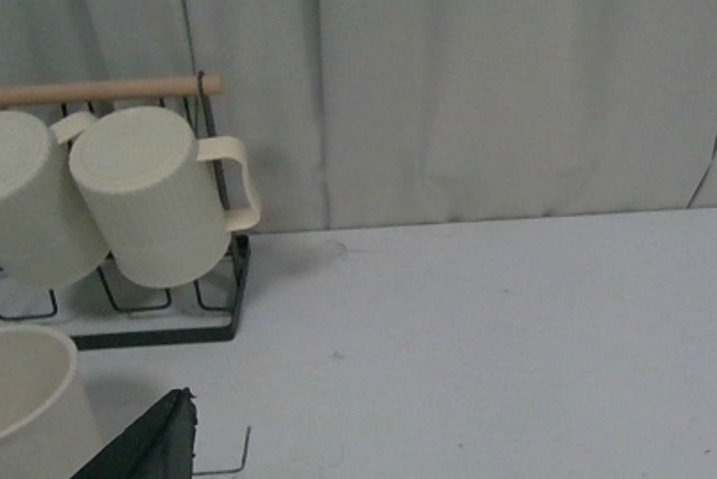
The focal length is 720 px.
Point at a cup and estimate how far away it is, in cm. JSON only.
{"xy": [140, 165], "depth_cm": 42.3}
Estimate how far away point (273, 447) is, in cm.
43.5
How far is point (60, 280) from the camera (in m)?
0.48
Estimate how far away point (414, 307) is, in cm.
55.6
